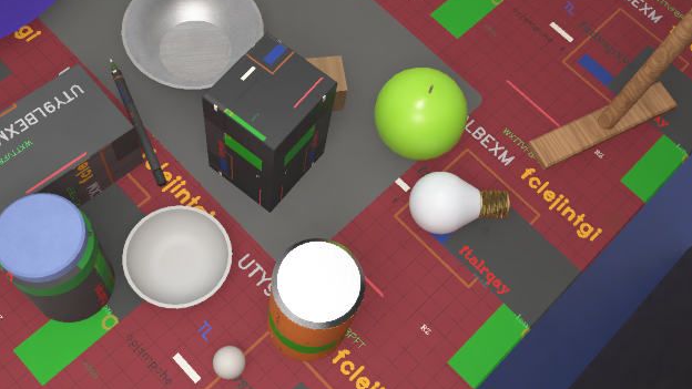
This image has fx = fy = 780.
### Who is nearer to the camera, the bulb at [453, 203] or the can at [314, 298]?
a: the can
b: the bulb
a

### Camera-to-pen at [139, 125] range?
a: 144 cm
b: 70 cm
b

### What's the 3D distance the can at [314, 298] to the bulb at [453, 203]?
a: 31 cm
b: 54 cm
c: 17 cm
d: 94 cm
c

### What's the range from the camera to the bowl at [190, 29]?
a: 36 cm
b: 154 cm
c: 75 cm
c

### Guess how far the point at [457, 125] is from the lens.
a: 67 cm
b: 44 cm
a

### How far apart are the pen at [139, 125] and the point at [423, 256] in real space, point to point?
a: 47 cm
b: 28 cm
c: 10 cm
d: 16 cm
b

### From this vantage point, how far off is the point at [423, 256]?
a: 388 cm
b: 123 cm
c: 218 cm
d: 69 cm
d

